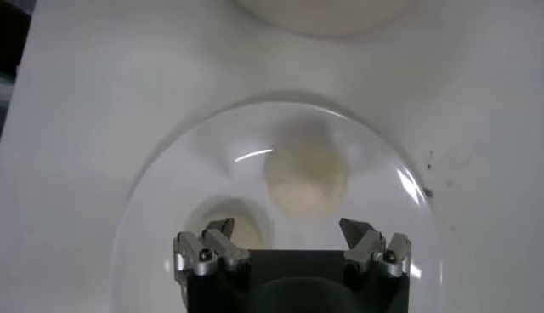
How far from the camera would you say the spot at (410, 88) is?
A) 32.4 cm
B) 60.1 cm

A

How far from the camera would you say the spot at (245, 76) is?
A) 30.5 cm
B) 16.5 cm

A

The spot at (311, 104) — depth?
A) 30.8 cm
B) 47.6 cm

A

